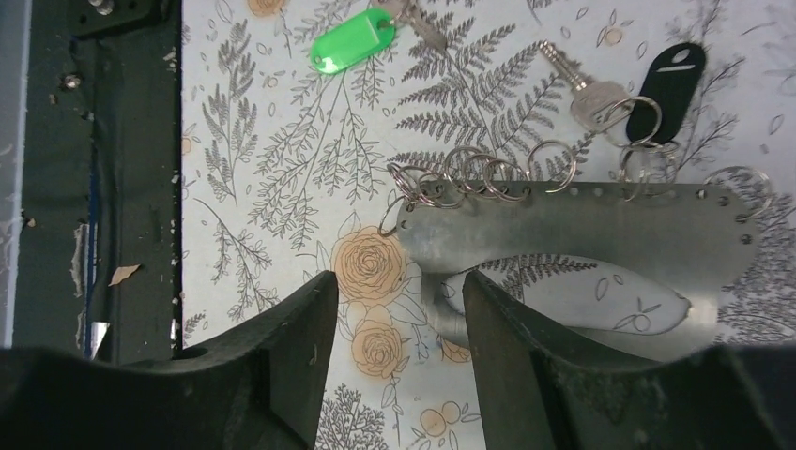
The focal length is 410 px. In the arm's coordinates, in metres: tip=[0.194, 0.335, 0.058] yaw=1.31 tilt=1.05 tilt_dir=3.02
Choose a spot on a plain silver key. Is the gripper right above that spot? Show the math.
Plain silver key: at (584, 86)
Spot straight below the gripper: (425, 283)
Error right in the image ≈ 0.077 m
Error up in the image ≈ 0.090 m
Image right, in the arm's axes = (cos(yaw), sin(yaw)) = (cos(1.31), sin(1.31)) = (0.258, 0.966)
Image up, in the arm's axes = (-sin(yaw), cos(yaw)) = (-0.966, 0.258)
Move = error right × image right + error up × image up = 0.077 × (0.258, 0.966) + 0.090 × (-0.966, 0.258) = (-0.067, 0.098) m
Target = tip + move = (0.194, 0.335) + (-0.067, 0.098) = (0.127, 0.433) m
Length of the move = √((-0.067)² + 0.098²) = 0.119 m
Lined up (within 0.02 m)? 0.119 ≥ 0.02, so no
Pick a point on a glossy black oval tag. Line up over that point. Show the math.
Glossy black oval tag: at (672, 75)
Spot straight below the gripper: (425, 283)
Error right in the image ≈ 0.111 m
Error up in the image ≈ 0.087 m
Image right, in the arm's axes = (cos(yaw), sin(yaw)) = (cos(1.31), sin(1.31)) = (0.258, 0.966)
Image up, in the arm's axes = (-sin(yaw), cos(yaw)) = (-0.966, 0.258)
Move = error right × image right + error up × image up = 0.111 × (0.258, 0.966) + 0.087 × (-0.966, 0.258) = (-0.055, 0.130) m
Target = tip + move = (0.194, 0.335) + (-0.055, 0.130) = (0.139, 0.465) m
Length of the move = √((-0.055)² + 0.130²) = 0.141 m
Lined up before the move (within 0.02 m)? 0.141 ≥ 0.02, so no
